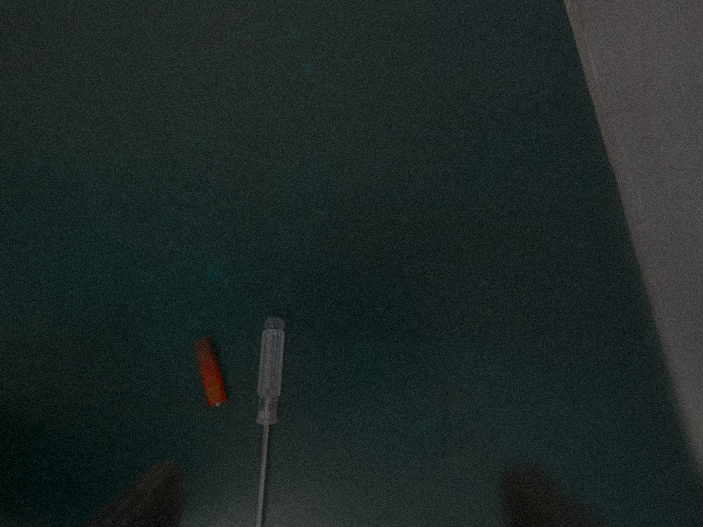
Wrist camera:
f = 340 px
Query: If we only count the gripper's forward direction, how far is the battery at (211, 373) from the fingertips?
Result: Roughly 152 millimeters.
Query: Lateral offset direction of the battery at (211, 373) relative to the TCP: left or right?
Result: Left.
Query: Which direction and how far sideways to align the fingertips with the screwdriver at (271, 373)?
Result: Left 54 millimeters.
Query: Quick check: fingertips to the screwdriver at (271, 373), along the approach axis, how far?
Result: Roughly 153 millimeters.
